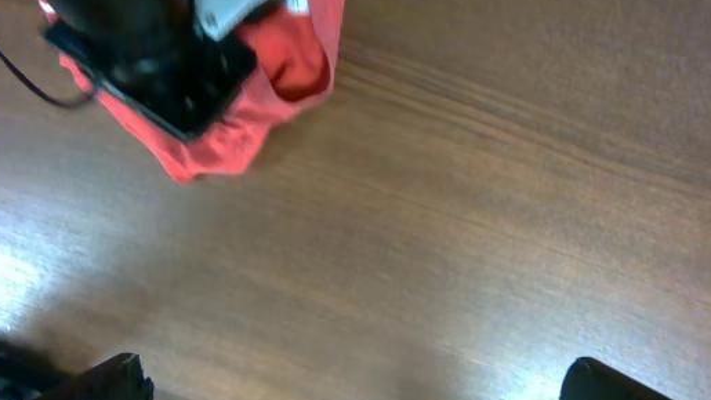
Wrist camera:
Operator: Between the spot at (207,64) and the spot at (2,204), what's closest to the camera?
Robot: The spot at (207,64).
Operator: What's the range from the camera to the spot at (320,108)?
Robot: About 0.369 meters.
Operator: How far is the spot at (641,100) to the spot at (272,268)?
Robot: About 0.321 meters.
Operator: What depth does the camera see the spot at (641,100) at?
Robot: About 0.345 meters.
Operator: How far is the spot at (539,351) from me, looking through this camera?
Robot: About 0.360 meters.
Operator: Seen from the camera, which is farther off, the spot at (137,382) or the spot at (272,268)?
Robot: The spot at (272,268).
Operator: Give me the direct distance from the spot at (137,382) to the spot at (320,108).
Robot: About 0.300 meters.
